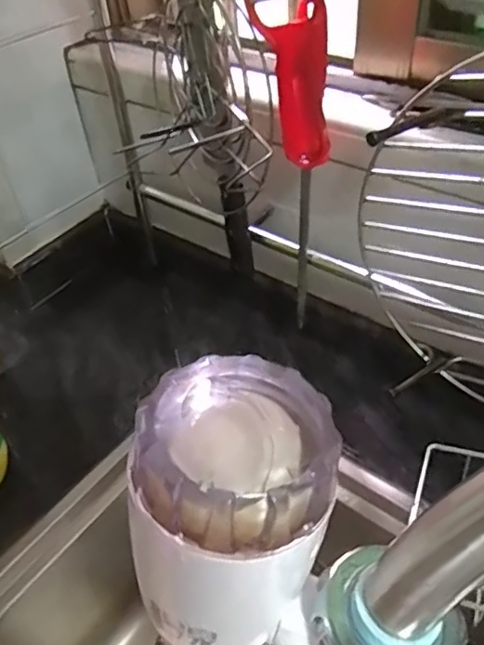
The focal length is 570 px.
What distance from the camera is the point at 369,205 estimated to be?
1.499ft

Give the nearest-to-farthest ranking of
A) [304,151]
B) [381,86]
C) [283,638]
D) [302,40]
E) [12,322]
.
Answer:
[283,638] < [302,40] < [304,151] < [381,86] < [12,322]

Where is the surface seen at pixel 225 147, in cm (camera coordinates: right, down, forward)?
(-1.5, -15.4, 49.3)

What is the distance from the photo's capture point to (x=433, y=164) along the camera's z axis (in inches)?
16.88

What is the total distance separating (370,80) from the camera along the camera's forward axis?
1.639 ft

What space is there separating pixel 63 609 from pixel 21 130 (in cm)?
49.8

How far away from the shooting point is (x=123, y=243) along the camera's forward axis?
817mm

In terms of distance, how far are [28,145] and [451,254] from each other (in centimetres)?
46.8

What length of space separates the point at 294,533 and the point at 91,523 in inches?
16.65

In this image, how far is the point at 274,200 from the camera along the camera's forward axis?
575 mm

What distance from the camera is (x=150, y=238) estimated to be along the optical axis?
73.6 centimetres

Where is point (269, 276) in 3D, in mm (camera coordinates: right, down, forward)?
(32, -53, 642)

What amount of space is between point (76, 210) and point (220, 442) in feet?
2.08

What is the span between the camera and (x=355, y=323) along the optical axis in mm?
579

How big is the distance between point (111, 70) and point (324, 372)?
1.281 feet

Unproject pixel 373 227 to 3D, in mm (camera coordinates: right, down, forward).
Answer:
(110, -80, 469)

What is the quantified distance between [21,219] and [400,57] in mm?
456

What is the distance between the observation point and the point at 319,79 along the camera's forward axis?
41.8cm

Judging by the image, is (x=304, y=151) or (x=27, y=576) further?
(x=27, y=576)

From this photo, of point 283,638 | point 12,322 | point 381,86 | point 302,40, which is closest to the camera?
point 283,638

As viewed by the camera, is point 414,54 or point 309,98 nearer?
point 309,98

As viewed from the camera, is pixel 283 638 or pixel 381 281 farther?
pixel 381 281

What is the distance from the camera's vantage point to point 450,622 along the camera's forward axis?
17.9 centimetres
